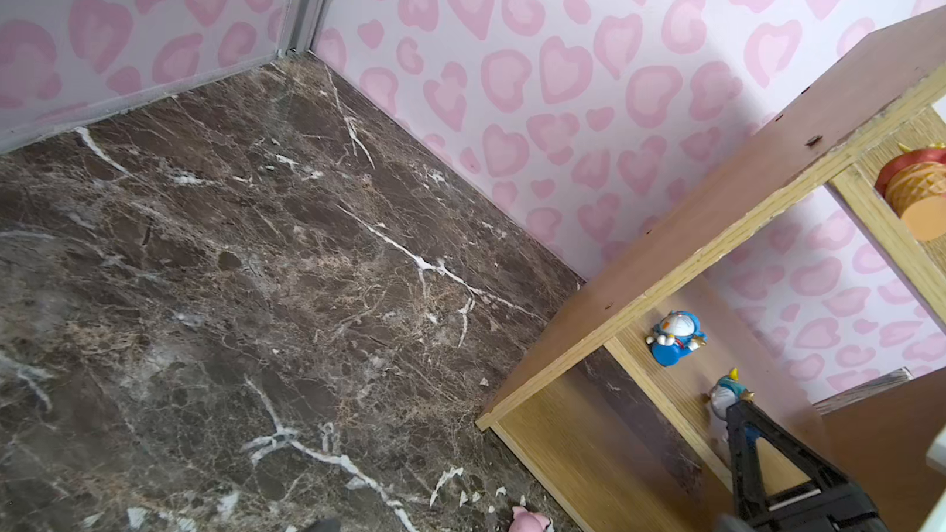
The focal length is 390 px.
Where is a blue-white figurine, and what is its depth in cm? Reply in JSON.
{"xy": [675, 339], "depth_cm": 29.3}
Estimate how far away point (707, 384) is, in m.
0.33
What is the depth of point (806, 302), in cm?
66.8
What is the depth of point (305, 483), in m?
0.27
